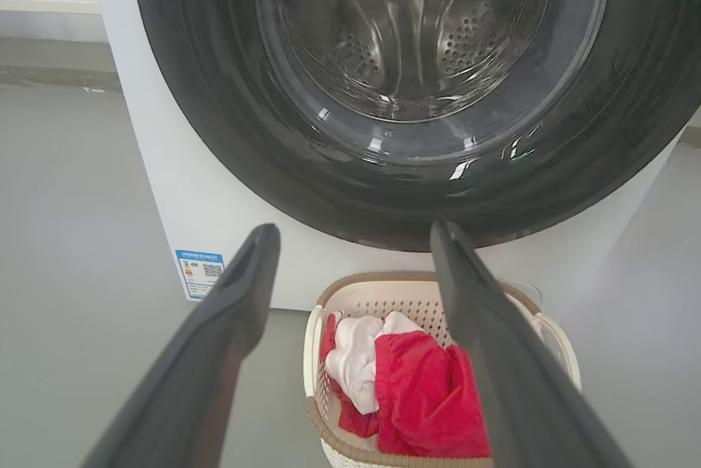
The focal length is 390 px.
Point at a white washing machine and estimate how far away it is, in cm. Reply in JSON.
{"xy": [410, 58], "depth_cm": 41.0}
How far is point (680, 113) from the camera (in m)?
0.339
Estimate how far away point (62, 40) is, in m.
1.343
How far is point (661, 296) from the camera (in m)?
0.729
